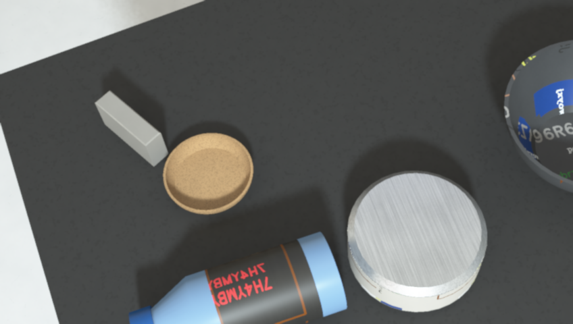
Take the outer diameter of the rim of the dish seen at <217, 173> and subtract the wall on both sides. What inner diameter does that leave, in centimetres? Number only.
5.8
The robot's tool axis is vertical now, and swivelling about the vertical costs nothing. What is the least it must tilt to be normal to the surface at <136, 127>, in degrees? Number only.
0
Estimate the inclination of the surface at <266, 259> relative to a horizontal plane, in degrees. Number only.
28
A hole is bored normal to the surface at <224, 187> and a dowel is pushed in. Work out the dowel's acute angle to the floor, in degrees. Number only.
90
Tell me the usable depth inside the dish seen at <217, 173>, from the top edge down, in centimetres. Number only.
1.0
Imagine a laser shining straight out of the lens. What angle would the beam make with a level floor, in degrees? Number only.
60
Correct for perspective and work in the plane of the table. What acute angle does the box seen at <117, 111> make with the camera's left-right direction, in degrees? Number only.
43
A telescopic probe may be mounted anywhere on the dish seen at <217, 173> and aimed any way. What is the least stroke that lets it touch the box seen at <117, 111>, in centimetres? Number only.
0.8
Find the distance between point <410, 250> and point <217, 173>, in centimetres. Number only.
14.8
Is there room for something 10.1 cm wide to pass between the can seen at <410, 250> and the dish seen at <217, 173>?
No.
